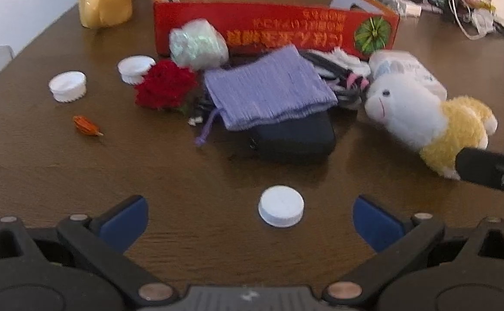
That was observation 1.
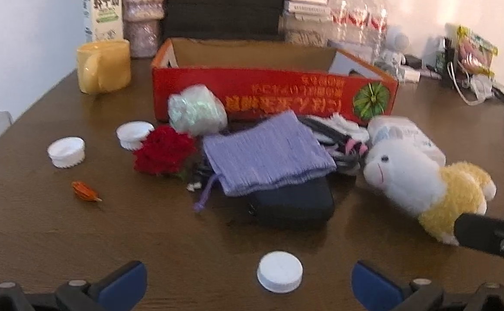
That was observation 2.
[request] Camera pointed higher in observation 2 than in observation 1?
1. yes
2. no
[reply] 1
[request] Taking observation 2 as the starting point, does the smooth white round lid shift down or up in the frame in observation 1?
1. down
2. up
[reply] 2
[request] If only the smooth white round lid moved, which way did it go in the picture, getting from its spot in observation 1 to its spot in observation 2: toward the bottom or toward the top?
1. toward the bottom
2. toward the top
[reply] 1
